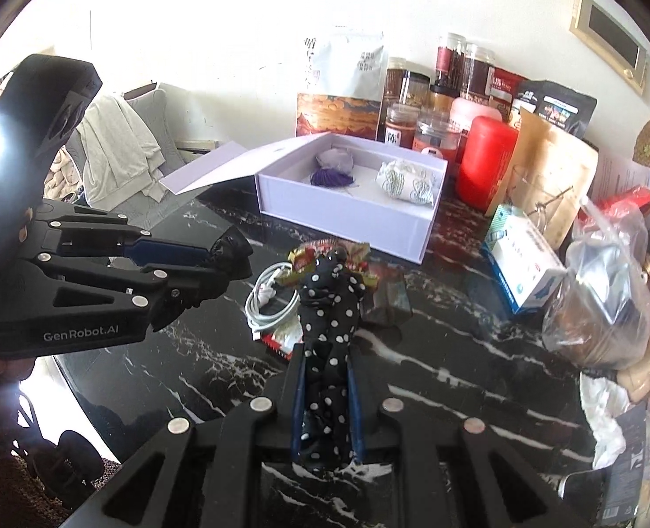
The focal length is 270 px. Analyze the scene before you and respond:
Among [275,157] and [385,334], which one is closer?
[385,334]

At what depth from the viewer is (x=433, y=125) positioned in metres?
0.413

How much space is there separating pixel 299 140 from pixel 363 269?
349 mm

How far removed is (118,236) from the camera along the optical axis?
0.426ft

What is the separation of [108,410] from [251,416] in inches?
8.48

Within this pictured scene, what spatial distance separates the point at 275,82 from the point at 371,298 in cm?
76.5

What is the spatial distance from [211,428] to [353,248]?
217 millimetres

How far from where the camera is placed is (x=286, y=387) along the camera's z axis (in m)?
0.087

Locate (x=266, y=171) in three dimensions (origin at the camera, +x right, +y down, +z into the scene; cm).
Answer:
(-8.0, -12.7, 35.1)

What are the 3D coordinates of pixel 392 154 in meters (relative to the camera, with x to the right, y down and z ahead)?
(0.122, -0.202, 0.456)

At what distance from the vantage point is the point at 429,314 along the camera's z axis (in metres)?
0.254

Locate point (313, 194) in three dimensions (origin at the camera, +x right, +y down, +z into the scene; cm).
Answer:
(-1.3, -8.3, 31.5)

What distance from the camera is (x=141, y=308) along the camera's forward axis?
0.294 ft

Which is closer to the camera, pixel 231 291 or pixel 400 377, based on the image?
pixel 400 377

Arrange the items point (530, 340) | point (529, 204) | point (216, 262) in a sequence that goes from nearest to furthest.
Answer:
point (216, 262), point (530, 340), point (529, 204)

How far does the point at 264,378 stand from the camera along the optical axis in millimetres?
203

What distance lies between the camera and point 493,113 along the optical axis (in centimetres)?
37.9

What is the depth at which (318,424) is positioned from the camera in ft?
0.302

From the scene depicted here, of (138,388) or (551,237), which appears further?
(551,237)

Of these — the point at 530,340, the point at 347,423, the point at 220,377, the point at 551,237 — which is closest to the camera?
the point at 347,423

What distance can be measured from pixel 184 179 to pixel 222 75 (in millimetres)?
554

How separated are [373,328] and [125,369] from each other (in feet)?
0.806

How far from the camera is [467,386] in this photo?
0.196 m
